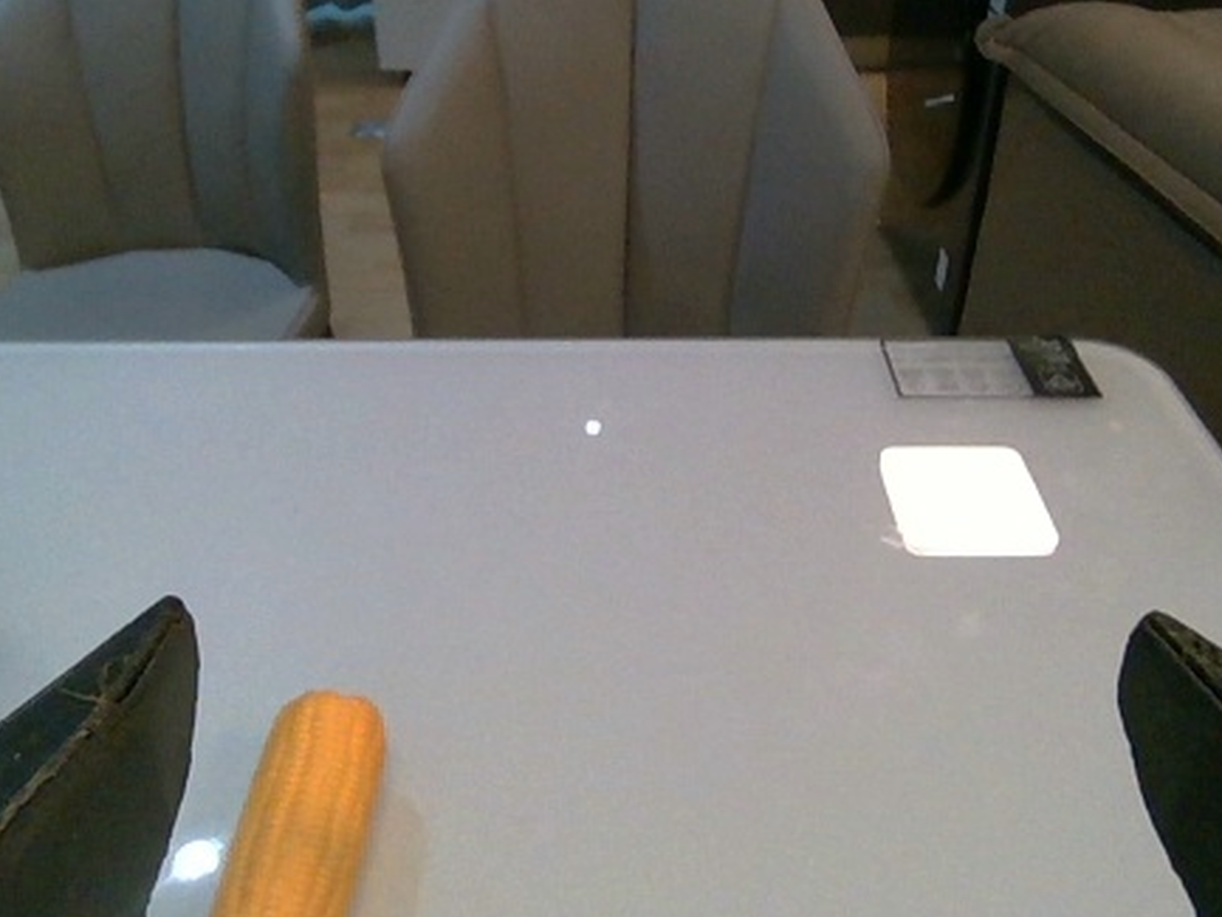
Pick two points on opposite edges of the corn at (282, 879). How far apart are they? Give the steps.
Physical span ≈ 4.8 cm
Edges: (228, 864), (353, 899)
Apparent span = √((353 − 228)² + (899 − 864)²) = 130 px
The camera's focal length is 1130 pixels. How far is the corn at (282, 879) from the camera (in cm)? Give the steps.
Distance = focal length × physical span / apparent span = 1130 × 4.8 / 130 = 41.7 cm
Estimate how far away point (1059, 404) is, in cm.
76.6
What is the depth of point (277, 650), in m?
0.58
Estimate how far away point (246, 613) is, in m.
0.60
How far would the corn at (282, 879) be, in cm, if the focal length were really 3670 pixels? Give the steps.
Distance = focal length × physical span / apparent span = 3670 × 4.8 / 130 = 135.5 cm
